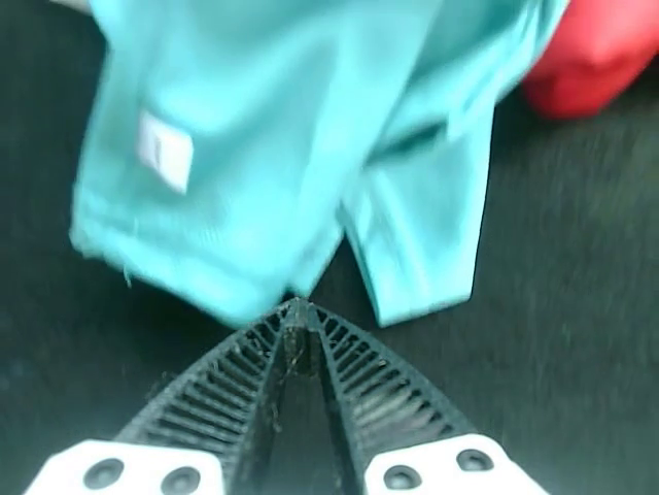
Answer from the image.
[INFO] measured depth of pixel (209, 444): 82 mm
[INFO] pixel (444, 186) range from camera: 162 mm
[INFO] point-to-point distance pixel (534, 218)–pixel (90, 334): 164 mm
[INFO] depth at pixel (90, 334): 170 mm
